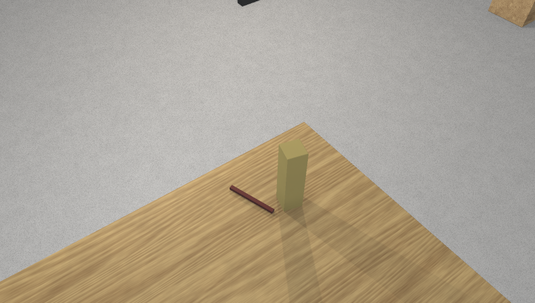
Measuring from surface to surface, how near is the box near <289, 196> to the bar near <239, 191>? Approximately 0.020 meters.
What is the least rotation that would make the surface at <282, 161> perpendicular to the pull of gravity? Approximately 90 deg.
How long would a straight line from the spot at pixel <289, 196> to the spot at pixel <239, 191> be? Approximately 0.130 meters.
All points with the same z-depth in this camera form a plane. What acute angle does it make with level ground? Approximately 43 deg.
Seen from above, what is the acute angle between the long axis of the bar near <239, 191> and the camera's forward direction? Approximately 56 deg.
